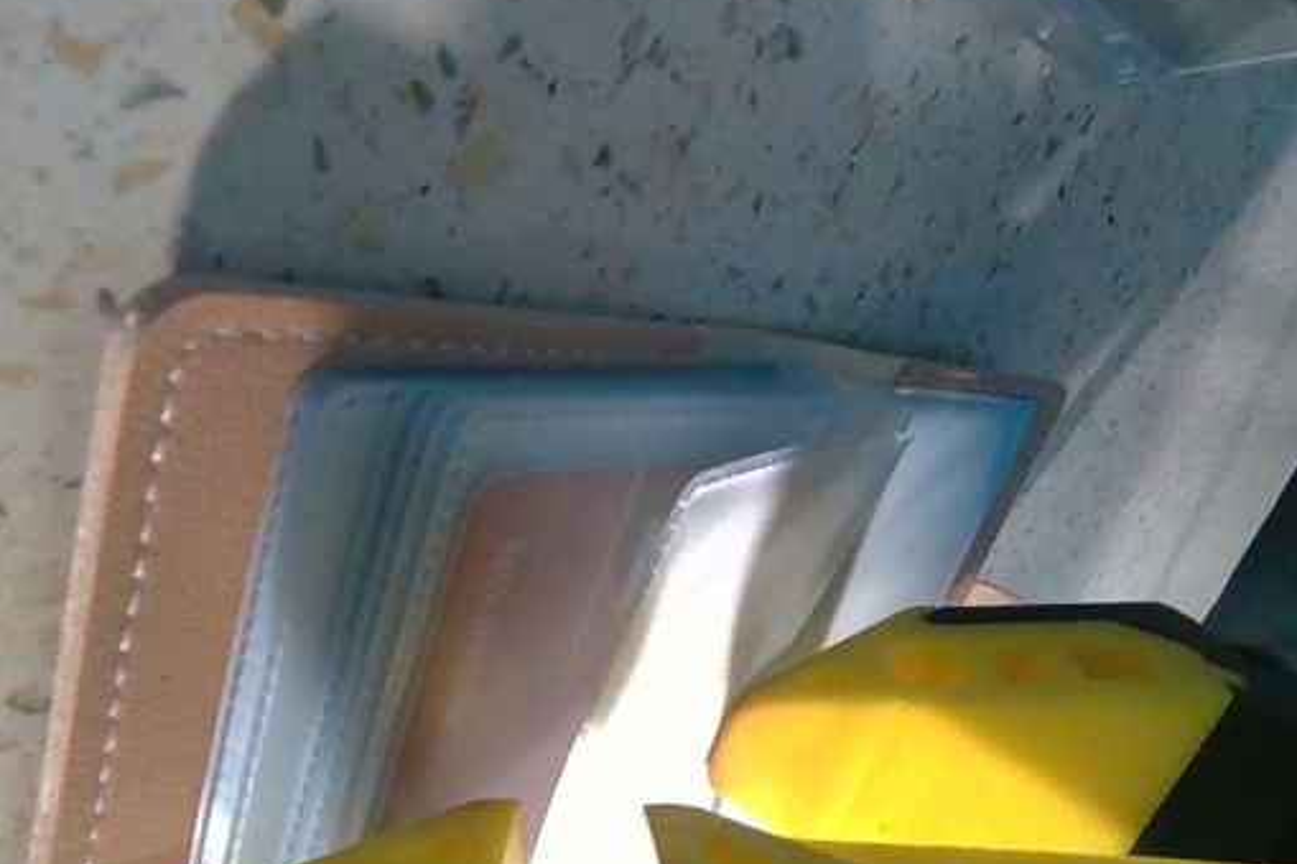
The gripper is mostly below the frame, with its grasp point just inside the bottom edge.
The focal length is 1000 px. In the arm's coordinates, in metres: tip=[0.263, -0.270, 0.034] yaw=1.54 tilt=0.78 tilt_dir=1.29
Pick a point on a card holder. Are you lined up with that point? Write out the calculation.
Card holder: pixel (161, 620)
Spot straight below the gripper: (495, 774)
Error right in the image ≈ -0.024 m
Error up in the image ≈ 0.033 m
Image right, in the arm's axes = (cos(yaw), sin(yaw)) = (cos(1.54), sin(1.54)) = (0.031, 1.000)
Image up, in the arm's axes = (-sin(yaw), cos(yaw)) = (-1.000, 0.031)
Move = error right × image right + error up × image up = -0.024 × (0.031, 1.000) + 0.033 × (-1.000, 0.031) = (-0.034, -0.023) m
Goal = tip + move = (0.263, -0.270) + (-0.034, -0.023) = (0.229, -0.293) m
Distance to move = √((-0.034)² + (-0.023)²) = 0.041 m
Lined up (within 0.02 m)? 0.041 ≥ 0.02, so no
